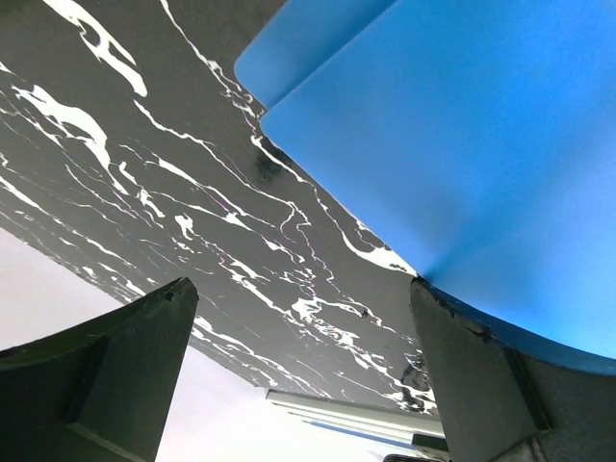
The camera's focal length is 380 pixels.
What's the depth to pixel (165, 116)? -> Approximately 0.127m.
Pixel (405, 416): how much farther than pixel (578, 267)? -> 0.209m farther.
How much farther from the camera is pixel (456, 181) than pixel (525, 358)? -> That's about 0.030m.
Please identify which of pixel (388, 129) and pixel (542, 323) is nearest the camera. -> pixel (388, 129)
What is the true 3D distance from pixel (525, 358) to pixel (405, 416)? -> Just about 0.281m.
